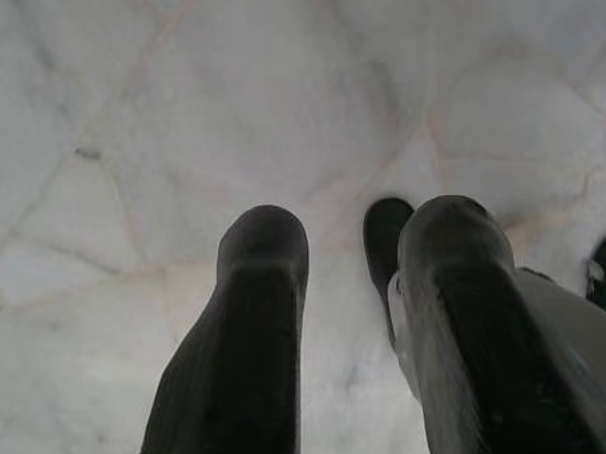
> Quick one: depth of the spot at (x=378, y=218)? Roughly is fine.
24 in.
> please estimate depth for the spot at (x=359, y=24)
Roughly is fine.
24 in.
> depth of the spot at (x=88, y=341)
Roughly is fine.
26 in.
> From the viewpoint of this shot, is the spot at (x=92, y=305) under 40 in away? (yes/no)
Yes.
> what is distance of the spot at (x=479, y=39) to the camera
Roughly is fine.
23 in.
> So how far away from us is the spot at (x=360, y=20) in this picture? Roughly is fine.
24 in.
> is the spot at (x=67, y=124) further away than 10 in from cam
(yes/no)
Yes.
